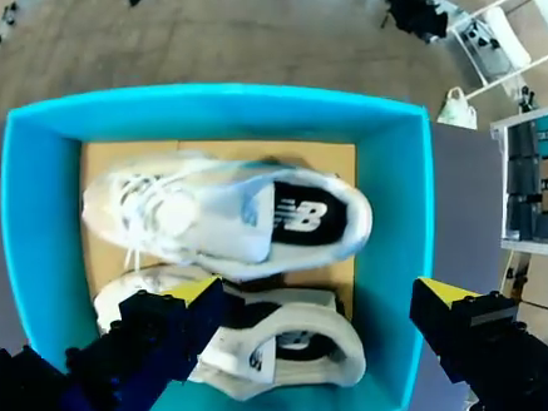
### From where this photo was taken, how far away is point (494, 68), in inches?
I'd say 48.6 inches.

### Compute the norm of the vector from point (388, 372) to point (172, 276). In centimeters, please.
My estimate is 24.5 centimeters.

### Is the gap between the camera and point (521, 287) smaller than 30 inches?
no

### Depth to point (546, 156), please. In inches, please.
It's roughly 31.4 inches from the lens.

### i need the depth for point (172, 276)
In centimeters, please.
Roughly 24.9 centimeters.

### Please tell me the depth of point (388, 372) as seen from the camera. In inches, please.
I'd estimate 8.8 inches.

